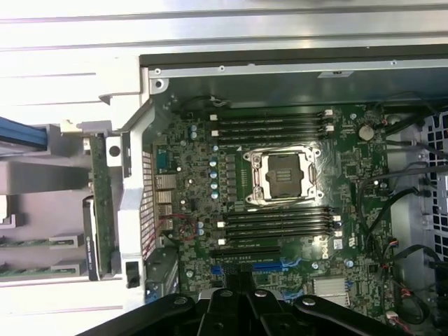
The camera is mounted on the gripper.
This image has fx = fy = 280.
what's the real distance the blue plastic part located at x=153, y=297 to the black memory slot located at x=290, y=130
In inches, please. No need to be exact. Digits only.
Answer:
10
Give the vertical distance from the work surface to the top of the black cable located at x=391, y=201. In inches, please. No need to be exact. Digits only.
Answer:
1
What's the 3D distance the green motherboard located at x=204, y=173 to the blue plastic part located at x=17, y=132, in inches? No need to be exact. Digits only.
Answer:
8
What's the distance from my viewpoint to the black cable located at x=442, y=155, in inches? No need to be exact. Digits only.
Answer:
13
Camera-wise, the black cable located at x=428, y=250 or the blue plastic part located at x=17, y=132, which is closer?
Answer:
blue plastic part
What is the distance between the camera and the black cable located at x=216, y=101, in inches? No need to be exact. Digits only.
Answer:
13
